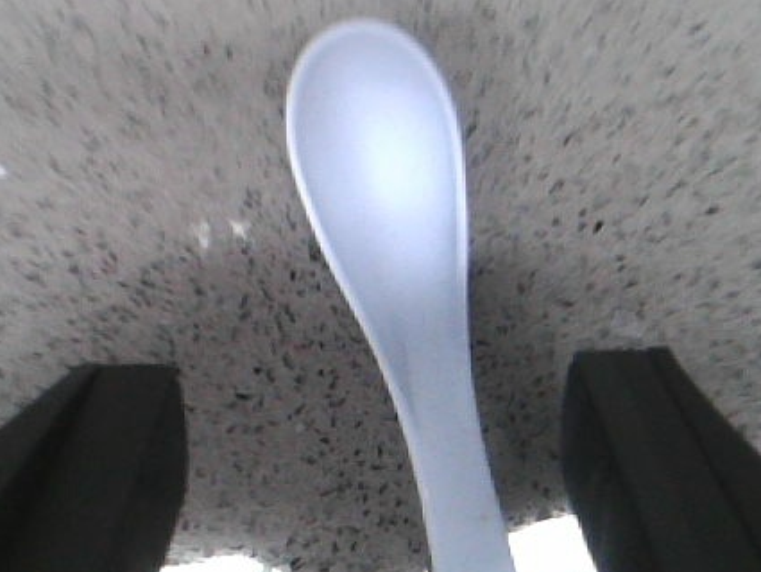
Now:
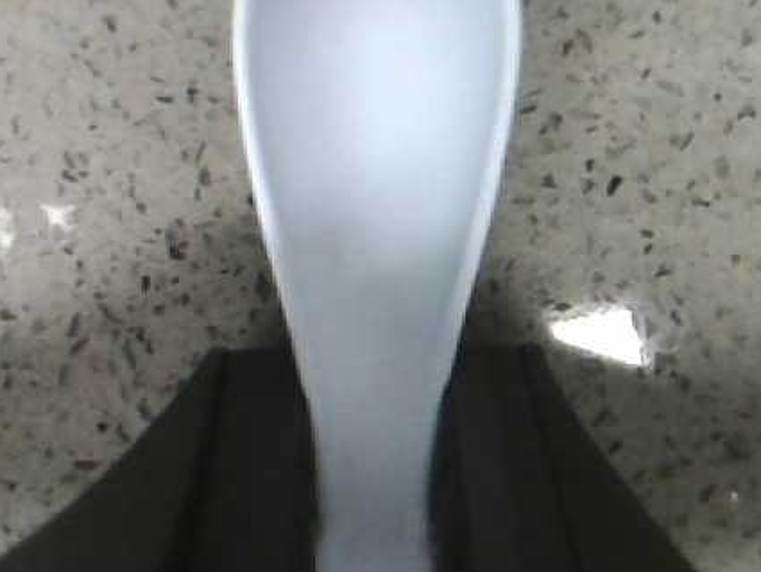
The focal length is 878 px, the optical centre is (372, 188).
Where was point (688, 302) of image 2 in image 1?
[647, 305]
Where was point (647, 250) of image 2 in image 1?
[620, 269]
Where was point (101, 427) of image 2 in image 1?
[256, 370]
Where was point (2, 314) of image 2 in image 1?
[196, 291]
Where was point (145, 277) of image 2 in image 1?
[293, 271]
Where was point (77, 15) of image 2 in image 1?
[263, 105]
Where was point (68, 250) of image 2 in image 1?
[244, 251]
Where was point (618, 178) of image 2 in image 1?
[601, 222]
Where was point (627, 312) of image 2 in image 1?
[608, 309]
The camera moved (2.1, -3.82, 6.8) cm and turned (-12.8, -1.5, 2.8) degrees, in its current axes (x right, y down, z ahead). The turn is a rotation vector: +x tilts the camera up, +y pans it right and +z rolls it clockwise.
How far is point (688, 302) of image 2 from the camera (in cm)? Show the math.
Match in image 1: (647, 305)
Lens distortion: small
With the camera's turn undone = (647, 305) rotated by (12.8, 1.5, -2.8) degrees = (672, 94)
Shift in y = 94 - 302 = -208 px
Pixels from centre = 94 - 188 = -94 px
Depth = (focal length * move down - pixels from centre * move ahead) / shift = (878 * (-3.82) - (-94) * 6.8) / (-208) = (-3353.96 - (-639.2)) / (-208) = -2714.76 / (-208) = 13.1 cm
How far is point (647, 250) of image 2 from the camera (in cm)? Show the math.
Match in image 1: (620, 269)
Lens distortion: small
With the camera's turn undone = (620, 269) rotated by (12.8, 1.5, -2.8) degrees = (646, 59)
Shift in y = 59 - 250 = -191 px
Pixels from centre = 59 - 188 = -129 px
Depth = (focal length * move down - pixels from centre * move ahead) / shift = (878 * (-3.82) - (-129) * 6.8) / (-191) = (-3353.96 - (-877.2)) / (-191) = -2476.76 / (-191) = 13.0 cm
